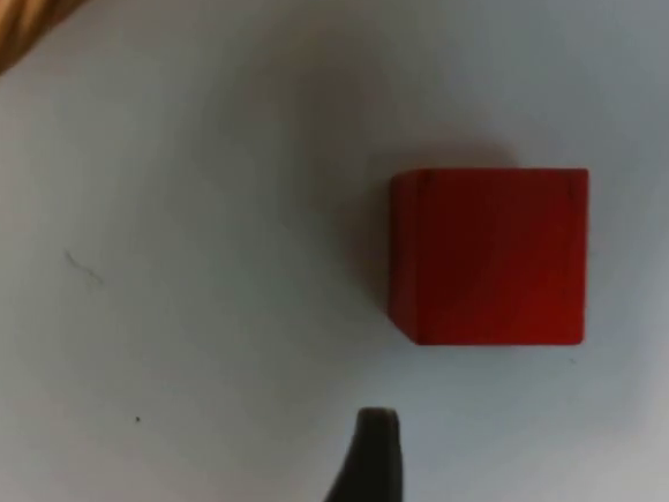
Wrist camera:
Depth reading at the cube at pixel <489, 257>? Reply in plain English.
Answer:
About 0.189 m from the camera.
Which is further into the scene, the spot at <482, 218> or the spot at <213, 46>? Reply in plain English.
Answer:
It would be the spot at <213, 46>.
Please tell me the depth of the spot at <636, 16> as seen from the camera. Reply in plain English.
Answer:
Maybe 0.241 m.
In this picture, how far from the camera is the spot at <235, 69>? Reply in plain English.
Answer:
0.232 m from the camera.
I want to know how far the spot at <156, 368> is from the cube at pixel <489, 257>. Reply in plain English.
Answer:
Approximately 0.116 m.
